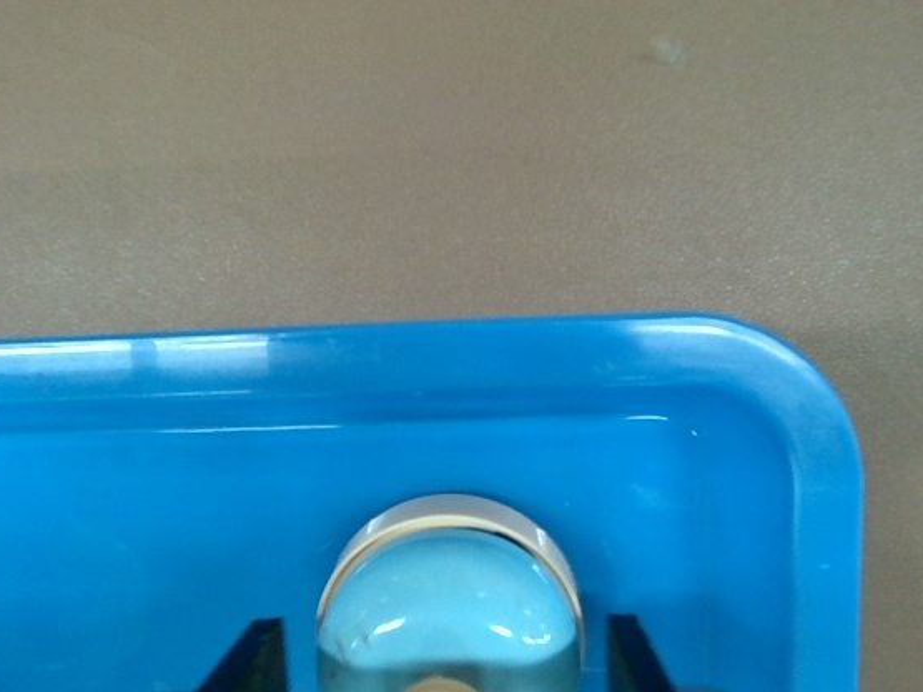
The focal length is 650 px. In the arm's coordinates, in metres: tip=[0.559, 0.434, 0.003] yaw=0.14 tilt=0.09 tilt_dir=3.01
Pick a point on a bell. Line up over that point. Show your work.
Bell: pixel (448, 639)
Where the gripper would land: (445, 636)
Gap right in the picture ≈ 0.006 m
Gap up in the picture ≈ 0.017 m
Picture right, in the arm's axes = (cos(yaw), sin(yaw)) = (cos(0.14), sin(0.14)) = (0.990, 0.140)
Picture up, in the arm's axes = (-sin(yaw), cos(yaw)) = (-0.140, 0.990)
Move = gap right · picture right + gap up · picture up = 0.006 · (0.990, 0.140) + 0.017 · (-0.140, 0.990) = (0.004, 0.018) m
New position = tip + move = (0.559, 0.434) + (0.004, 0.018) = (0.563, 0.452) m
Distance to move = √(0.004² + 0.018²) = 0.018 m
Lined up before moving (within 0.02 m)? 0.018 < 0.02, so yes
